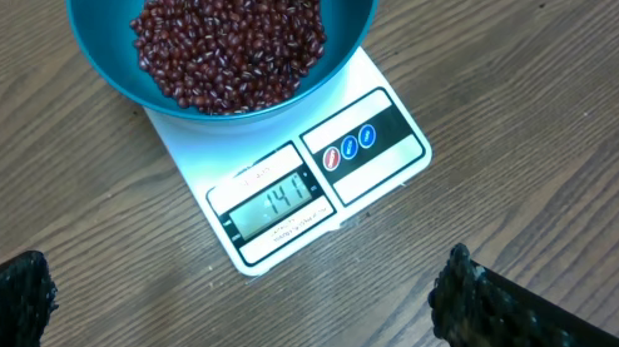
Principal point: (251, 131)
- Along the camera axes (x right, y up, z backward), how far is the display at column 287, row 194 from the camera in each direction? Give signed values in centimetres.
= 2.4, -4.1, -26.6
